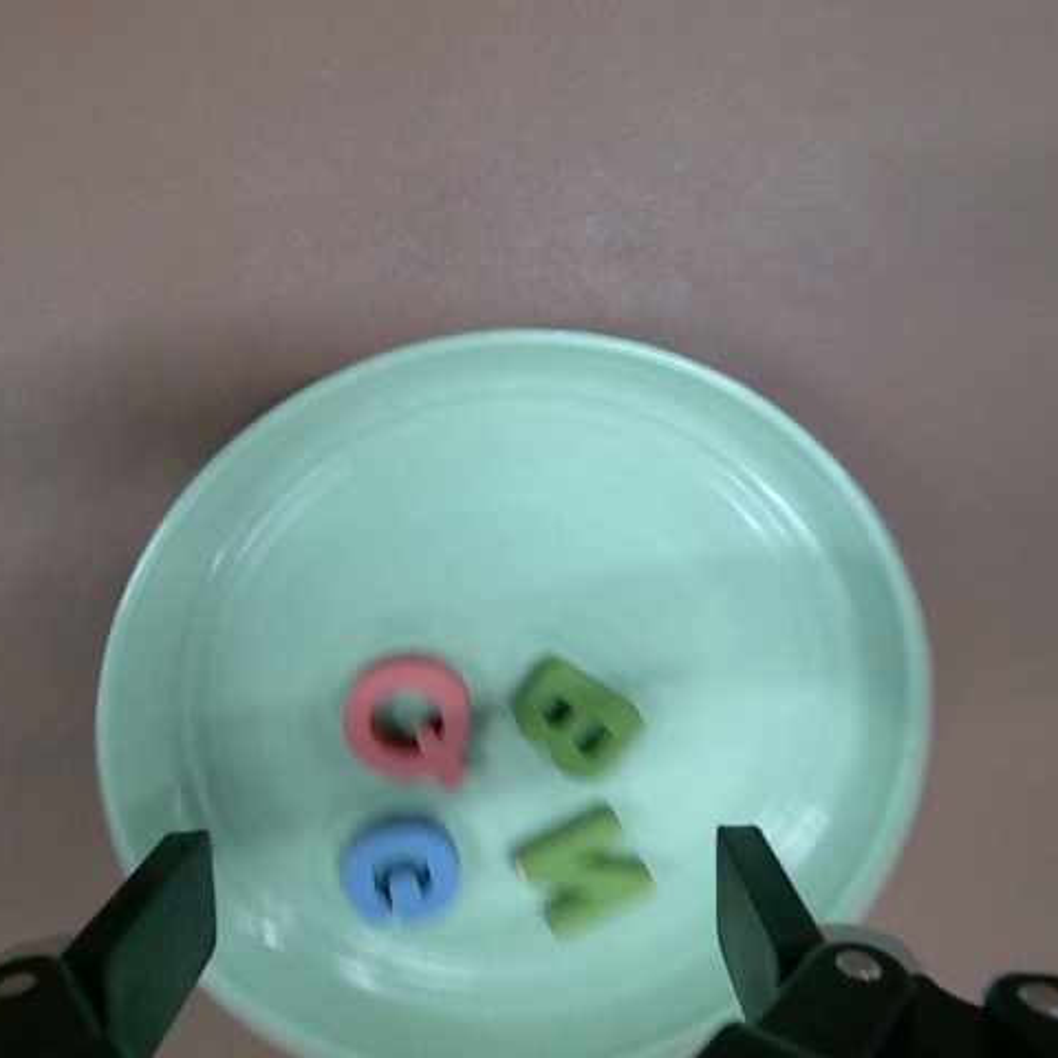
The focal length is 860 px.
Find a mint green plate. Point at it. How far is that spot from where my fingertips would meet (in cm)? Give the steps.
Where the fingertips would meet: pixel (464, 843), depth ≈ 16.4 cm
Mint green plate: pixel (494, 501), depth ≈ 21.2 cm
Ahead = object depth - fingertip depth = 21.2 - 16.4 = 4.8 cm
Right of the fingertips ≈ 0.4 cm
Down from the fingertips ≈ -6.7 cm
Straight-line distance = sqrt(ahead^2 + right^2 + down^2) = sqrt(4.8^2 + 0.4^2 + (-6.7)^2) = 8.3 cm
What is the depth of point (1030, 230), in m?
0.210
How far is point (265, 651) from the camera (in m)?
0.215
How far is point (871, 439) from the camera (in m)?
0.220
